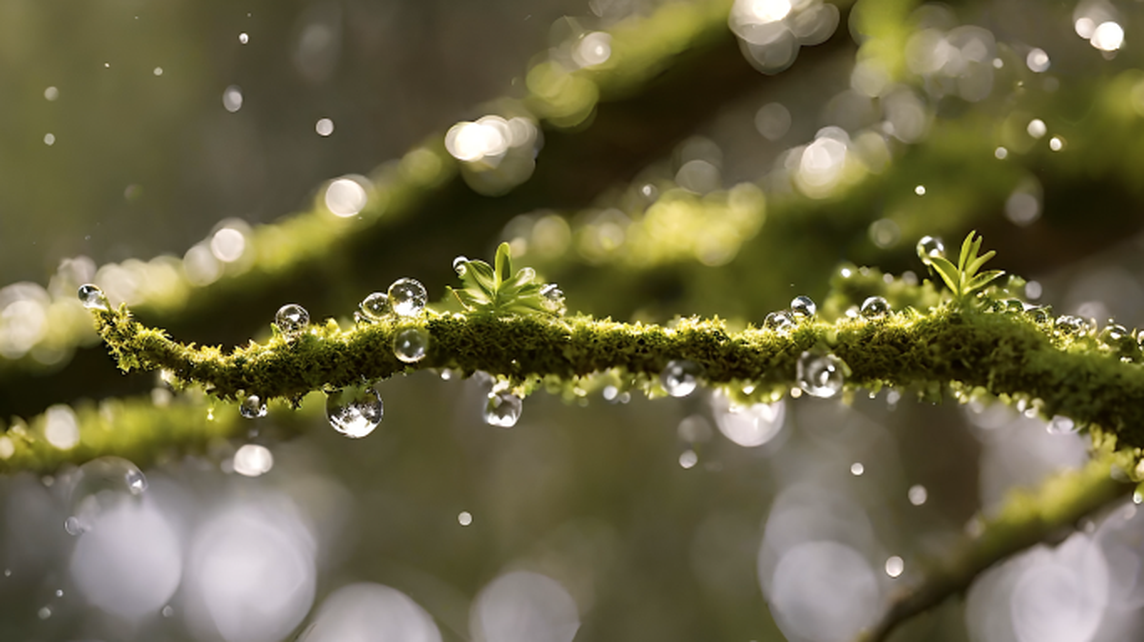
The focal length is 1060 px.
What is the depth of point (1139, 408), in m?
0.132
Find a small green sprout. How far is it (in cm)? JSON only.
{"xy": [500, 288], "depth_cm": 14.8}
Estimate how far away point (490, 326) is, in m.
0.145
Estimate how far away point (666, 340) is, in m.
0.145
